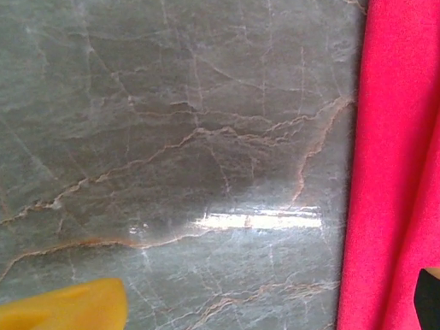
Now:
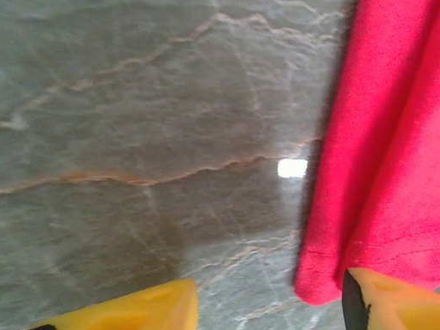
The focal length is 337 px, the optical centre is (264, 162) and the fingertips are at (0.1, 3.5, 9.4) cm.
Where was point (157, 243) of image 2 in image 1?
[150, 293]
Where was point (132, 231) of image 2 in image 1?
[131, 283]
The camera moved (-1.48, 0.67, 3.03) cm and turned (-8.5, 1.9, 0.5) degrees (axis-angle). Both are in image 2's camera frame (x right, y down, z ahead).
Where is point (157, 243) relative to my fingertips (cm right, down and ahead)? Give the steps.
Match in image 1: (150, 293)
Lens distortion: small, but the point shifts too little to triangulate reliably
Estimated depth ≈ 9.4 cm
Right of the camera = (x - centre x) * depth / focal length = (157 - 264) * 9.4 / 337 = -3.0 cm
Down from the camera = (y - centre y) * depth / focal length = (243 - 162) * 9.4 / 337 = 2.3 cm
From the fingertips = (right, down, depth) - fingertips = (-3.0, 2.3, 9.4) - (0.1, 3.5, 9.4) = (-3.1, -1.2, 0.0) cm
If I closed now, would that point be between the fingertips? maybe
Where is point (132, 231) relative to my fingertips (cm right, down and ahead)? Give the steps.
Match in image 1: (131, 283)
Lens distortion: small
Without the rotation = (131, 283) rotated by (8.5, -1.9, -0.5) degrees = (125, 231)
Disparity in x = 125 - 132 = -7 px, too small to triangulate
Estimated depth ≈ 8.9 cm
Right of the camera = (x - centre x) * depth / focal length = (132 - 264) * 8.9 / 337 = -3.5 cm
Down from the camera = (y - centre y) * depth / focal length = (231 - 162) * 8.9 / 337 = 1.8 cm
From the fingertips = (right, down, depth) - fingertips = (-3.5, 1.8, 8.9) - (0.1, 3.5, 9.4) = (-3.6, -1.7, -0.5) cm
If I closed now, would that point be between the fingertips? maybe
